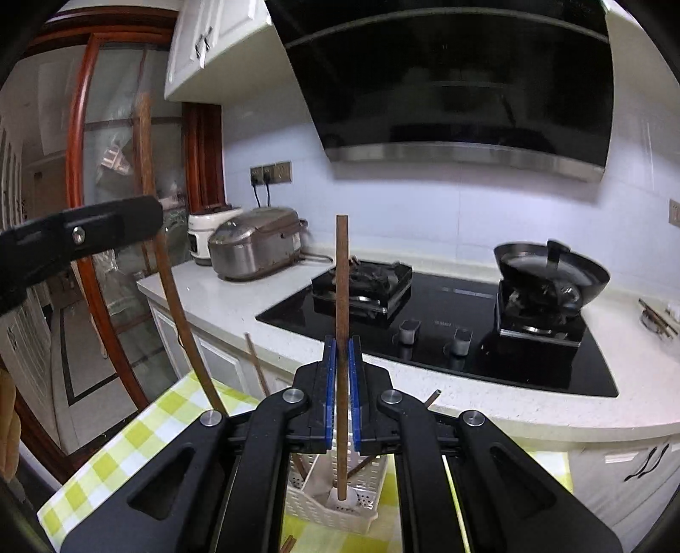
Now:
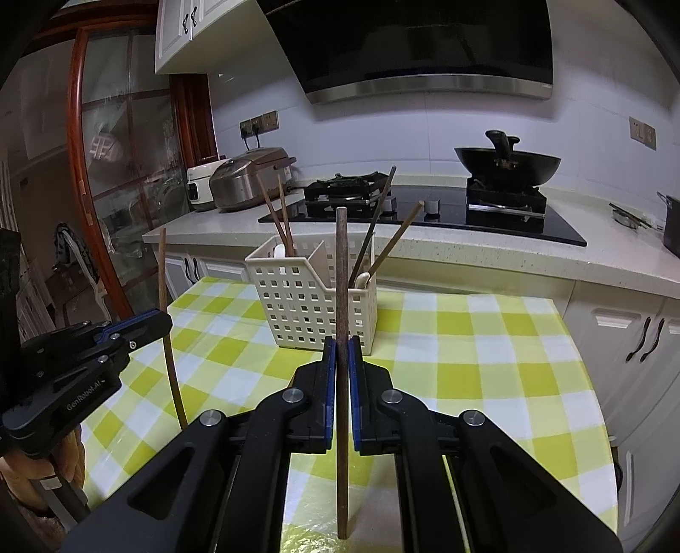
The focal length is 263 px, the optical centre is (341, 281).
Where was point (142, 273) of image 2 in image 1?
[138, 314]
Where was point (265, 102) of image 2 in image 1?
[280, 148]
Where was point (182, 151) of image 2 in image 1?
[188, 190]
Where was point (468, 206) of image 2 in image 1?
[499, 329]
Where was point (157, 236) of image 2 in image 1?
[151, 293]
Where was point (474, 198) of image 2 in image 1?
[507, 322]
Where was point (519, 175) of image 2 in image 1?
[563, 303]
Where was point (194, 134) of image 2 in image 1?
[202, 172]
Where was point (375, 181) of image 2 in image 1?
[396, 275]
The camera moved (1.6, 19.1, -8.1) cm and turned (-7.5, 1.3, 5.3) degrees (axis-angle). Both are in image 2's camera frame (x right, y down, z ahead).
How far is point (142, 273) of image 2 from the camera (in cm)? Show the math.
In image 1: (138, 314)
Lens distortion: too large to triangulate
Depth by eye ~ 113.3 cm
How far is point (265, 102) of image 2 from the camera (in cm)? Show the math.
In image 1: (280, 148)
Lens distortion: too large to triangulate
Depth by eye ~ 101.5 cm
